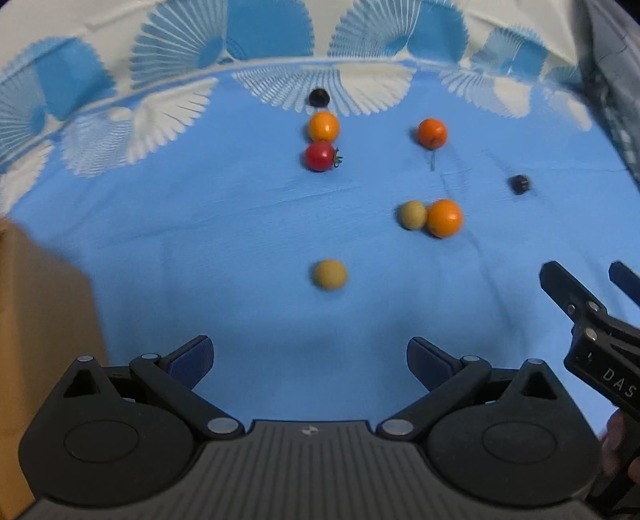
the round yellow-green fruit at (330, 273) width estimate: 1 inch
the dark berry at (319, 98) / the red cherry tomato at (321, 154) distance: 4 inches
